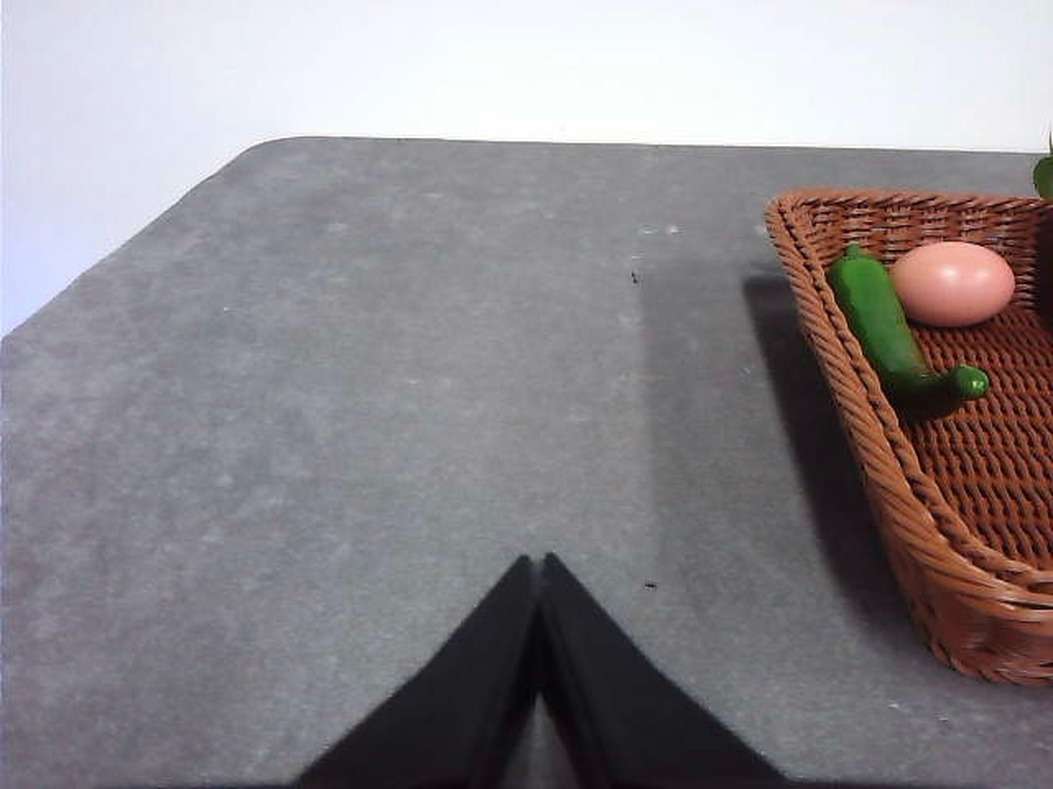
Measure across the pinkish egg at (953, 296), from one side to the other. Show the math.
Real size ≈ 4.2 cm
Edges: (953, 242), (953, 326)
Size in the image = 326 - 242 = 84 px
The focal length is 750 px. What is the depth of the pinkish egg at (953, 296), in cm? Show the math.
Distance from the camera = focal length · real size / size in the image = 750 · 4.2 / 84 = 37.5 cm
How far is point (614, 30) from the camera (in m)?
0.656
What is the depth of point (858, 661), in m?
0.242
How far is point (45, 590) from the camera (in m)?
0.264
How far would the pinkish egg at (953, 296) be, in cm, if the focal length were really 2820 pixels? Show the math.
Distance from the camera = focal length · real size / size in the image = 2820 · 4.2 / 84 = 141.0 cm
